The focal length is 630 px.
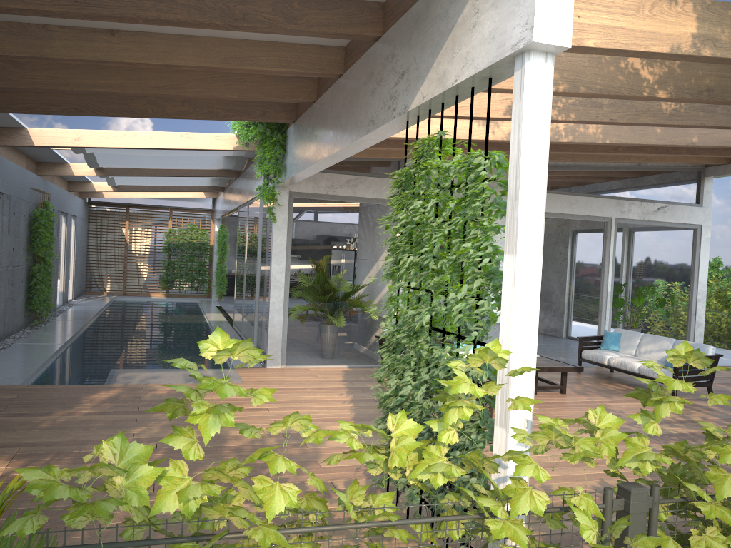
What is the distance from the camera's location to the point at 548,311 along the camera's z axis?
35.8 ft

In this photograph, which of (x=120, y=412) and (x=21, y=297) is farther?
(x=21, y=297)

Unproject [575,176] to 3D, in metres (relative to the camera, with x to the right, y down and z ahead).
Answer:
(3.64, -1.69, 10.95)

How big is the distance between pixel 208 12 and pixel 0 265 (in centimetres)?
798

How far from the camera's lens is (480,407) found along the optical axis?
2196 mm

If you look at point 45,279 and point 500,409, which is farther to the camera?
point 45,279

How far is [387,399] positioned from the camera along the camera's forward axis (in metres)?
4.36

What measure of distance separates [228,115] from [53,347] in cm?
525

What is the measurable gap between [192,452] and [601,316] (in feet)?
34.2

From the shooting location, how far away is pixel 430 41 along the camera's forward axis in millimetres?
3825

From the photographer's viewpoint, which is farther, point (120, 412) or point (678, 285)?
point (678, 285)

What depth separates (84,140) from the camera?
975 centimetres

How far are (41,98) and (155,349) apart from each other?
512 cm

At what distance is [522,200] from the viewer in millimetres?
2861

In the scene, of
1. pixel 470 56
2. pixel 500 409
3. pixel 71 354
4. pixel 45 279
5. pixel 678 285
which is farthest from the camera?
pixel 45 279

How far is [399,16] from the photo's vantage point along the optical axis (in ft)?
14.6

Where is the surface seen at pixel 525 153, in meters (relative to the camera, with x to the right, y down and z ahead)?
(0.72, -0.54, 2.86)

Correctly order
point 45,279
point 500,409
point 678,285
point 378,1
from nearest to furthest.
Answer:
point 500,409
point 378,1
point 678,285
point 45,279

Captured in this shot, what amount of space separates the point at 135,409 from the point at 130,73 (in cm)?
347

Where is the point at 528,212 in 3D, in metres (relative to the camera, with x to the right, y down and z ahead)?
(0.74, -0.28, 2.86)

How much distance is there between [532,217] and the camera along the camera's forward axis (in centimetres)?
287

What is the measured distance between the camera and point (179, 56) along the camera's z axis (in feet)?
17.9

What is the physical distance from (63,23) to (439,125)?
4.22 m
